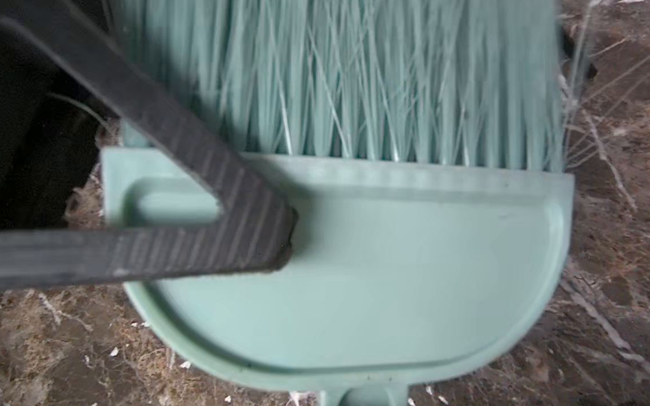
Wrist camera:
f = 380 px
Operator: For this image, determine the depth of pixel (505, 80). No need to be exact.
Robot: It's about 4 inches away.
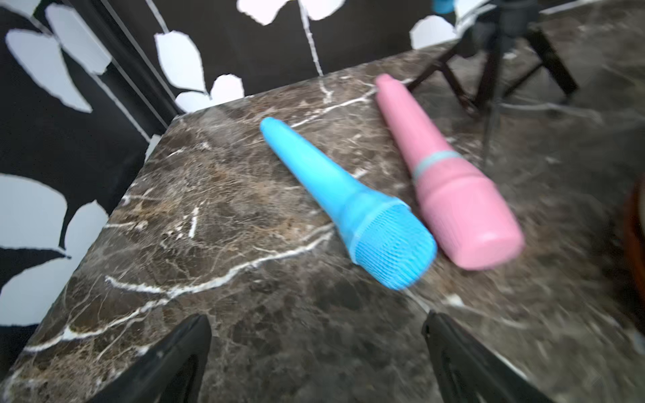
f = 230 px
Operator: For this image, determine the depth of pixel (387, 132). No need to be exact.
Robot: It's about 10 inches away.
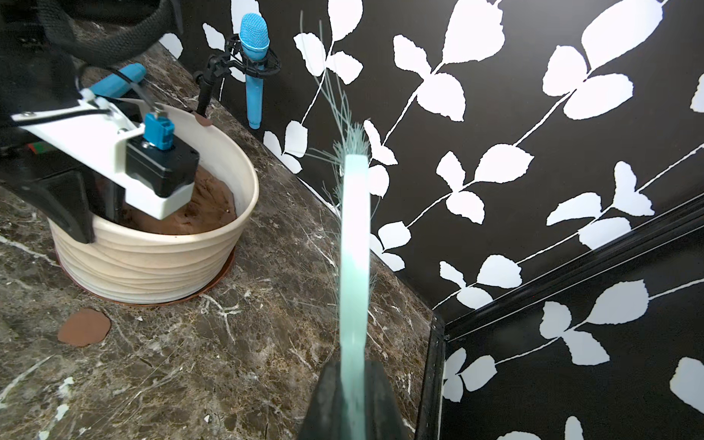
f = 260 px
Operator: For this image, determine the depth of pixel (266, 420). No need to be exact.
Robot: It's about 14 inches away.
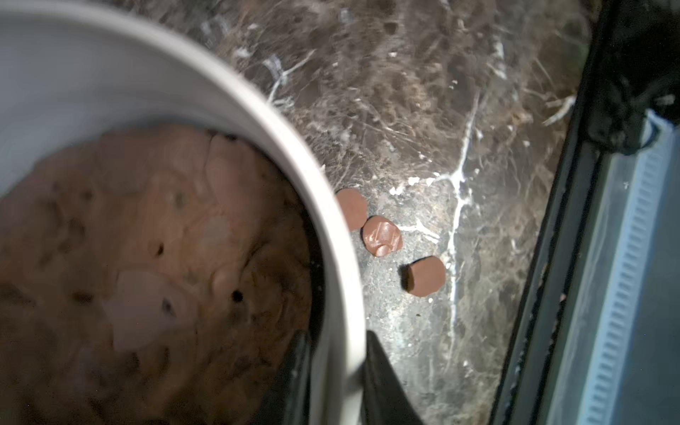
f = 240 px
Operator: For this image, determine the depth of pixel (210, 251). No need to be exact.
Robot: It's about 5 inches away.
